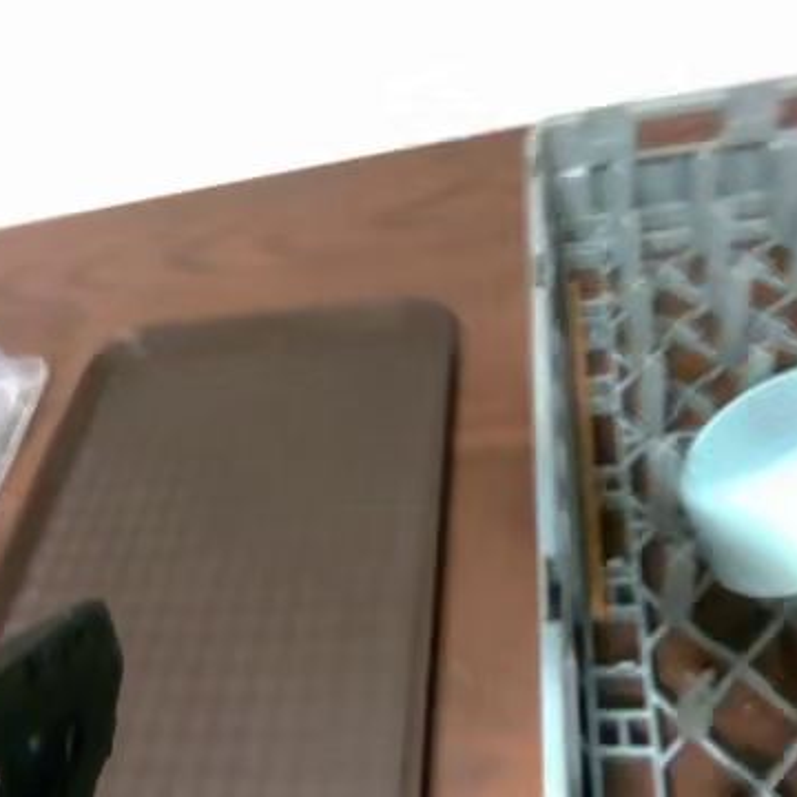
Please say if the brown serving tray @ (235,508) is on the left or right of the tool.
left
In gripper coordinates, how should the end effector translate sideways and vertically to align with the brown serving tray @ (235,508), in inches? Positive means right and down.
-6, 8
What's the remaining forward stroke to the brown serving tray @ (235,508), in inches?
13
